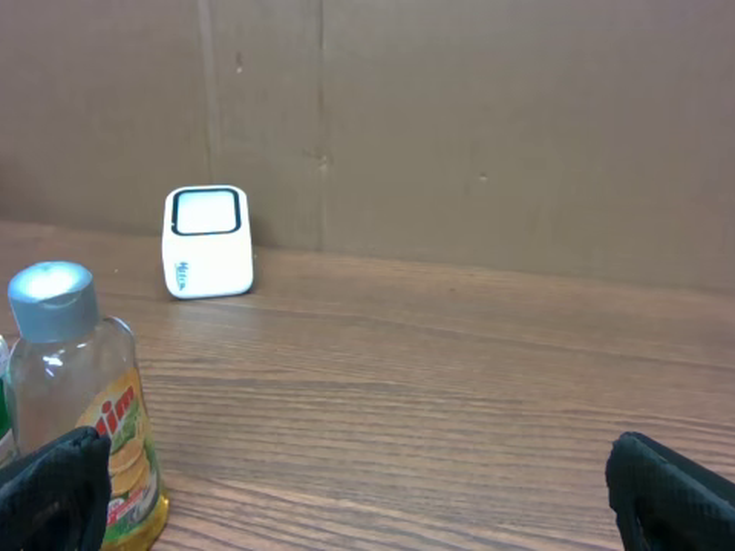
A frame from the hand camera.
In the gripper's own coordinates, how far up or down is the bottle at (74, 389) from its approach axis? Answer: 0.064 metres down
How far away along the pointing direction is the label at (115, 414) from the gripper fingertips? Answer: 0.109 metres
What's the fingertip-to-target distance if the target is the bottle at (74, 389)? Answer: 0.177 metres
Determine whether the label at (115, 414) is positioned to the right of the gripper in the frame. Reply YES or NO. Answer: NO
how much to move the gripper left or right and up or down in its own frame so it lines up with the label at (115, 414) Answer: 0.119 metres left; 0.084 metres down
